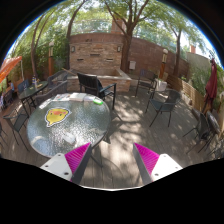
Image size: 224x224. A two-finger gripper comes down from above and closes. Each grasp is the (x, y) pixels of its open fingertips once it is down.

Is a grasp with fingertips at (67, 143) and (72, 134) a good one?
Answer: Yes

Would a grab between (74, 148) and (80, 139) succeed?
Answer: No

